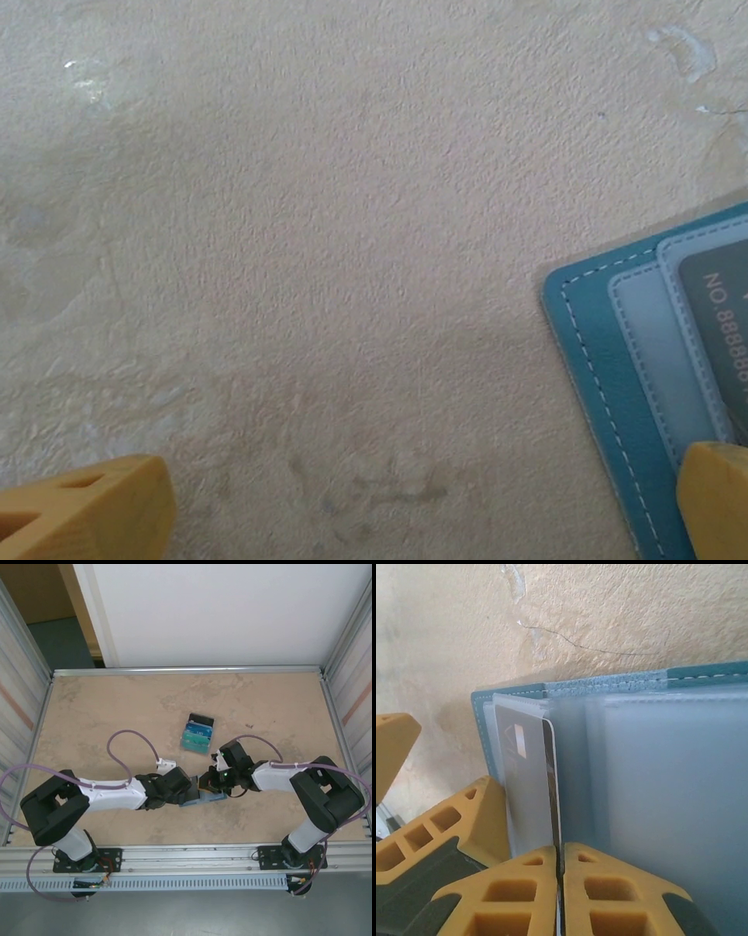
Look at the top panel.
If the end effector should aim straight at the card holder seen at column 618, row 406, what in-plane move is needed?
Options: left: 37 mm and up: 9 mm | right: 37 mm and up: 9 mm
right: 37 mm and up: 9 mm
